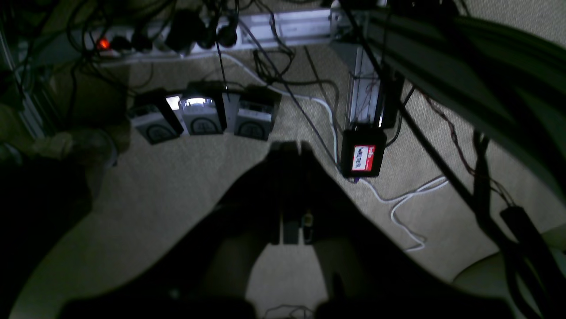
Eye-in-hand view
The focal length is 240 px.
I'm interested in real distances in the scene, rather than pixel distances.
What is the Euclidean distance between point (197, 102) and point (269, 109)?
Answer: about 166 mm
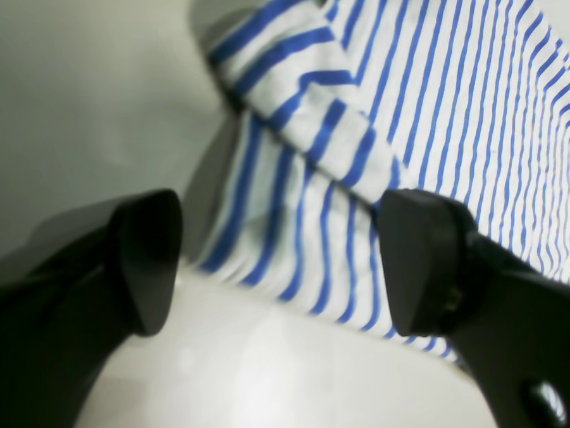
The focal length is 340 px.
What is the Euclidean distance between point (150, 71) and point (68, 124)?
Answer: about 31 mm
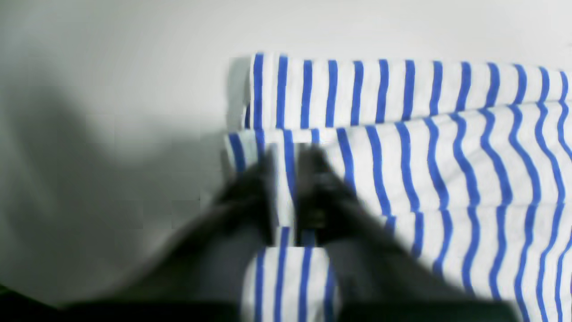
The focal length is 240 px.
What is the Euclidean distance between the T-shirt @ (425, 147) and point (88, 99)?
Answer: about 250 mm
